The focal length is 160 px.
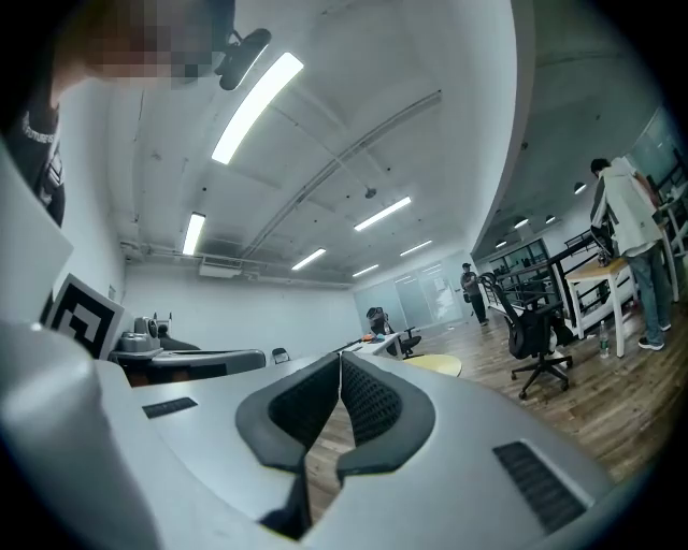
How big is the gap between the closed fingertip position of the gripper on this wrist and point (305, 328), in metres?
5.72

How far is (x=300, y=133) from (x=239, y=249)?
3251mm

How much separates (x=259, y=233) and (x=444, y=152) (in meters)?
4.41

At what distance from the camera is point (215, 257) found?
309.2 centimetres

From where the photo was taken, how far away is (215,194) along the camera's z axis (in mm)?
2170

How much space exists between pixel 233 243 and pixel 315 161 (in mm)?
2802

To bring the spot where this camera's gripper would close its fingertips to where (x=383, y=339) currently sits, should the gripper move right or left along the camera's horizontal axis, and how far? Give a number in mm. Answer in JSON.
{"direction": "right", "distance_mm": 542}

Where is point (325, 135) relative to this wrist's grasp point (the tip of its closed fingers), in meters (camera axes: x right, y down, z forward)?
(-0.240, -1.983, 1.766)

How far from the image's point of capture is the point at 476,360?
1.86 metres

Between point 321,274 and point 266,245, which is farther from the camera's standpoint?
point 321,274

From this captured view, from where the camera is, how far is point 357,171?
284.1 centimetres

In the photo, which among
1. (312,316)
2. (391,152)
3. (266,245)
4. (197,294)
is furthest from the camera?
(312,316)

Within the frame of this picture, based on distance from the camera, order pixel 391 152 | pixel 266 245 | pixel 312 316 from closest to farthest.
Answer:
pixel 391 152 < pixel 266 245 < pixel 312 316

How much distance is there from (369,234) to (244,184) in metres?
4.12

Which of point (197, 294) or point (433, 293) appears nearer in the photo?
point (197, 294)

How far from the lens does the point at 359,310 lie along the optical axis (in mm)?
7513

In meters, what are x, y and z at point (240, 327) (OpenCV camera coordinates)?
(-2.749, 1.439, 3.831)

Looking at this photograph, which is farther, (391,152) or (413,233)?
(413,233)

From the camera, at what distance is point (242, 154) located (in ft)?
5.77

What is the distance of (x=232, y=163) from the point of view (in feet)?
6.00

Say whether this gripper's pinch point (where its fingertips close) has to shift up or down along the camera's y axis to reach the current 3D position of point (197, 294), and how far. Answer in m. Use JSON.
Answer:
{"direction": "down", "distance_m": 0.479}

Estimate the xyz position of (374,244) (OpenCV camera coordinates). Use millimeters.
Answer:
(1266, -1165, 6362)

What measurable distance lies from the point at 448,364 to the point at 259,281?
5.13 metres

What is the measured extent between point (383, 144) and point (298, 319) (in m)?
5.30

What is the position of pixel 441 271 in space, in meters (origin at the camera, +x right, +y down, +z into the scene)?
(3.846, -0.089, 5.801)

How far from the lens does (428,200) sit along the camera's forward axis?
4225 millimetres

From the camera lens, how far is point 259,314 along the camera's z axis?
4394 millimetres
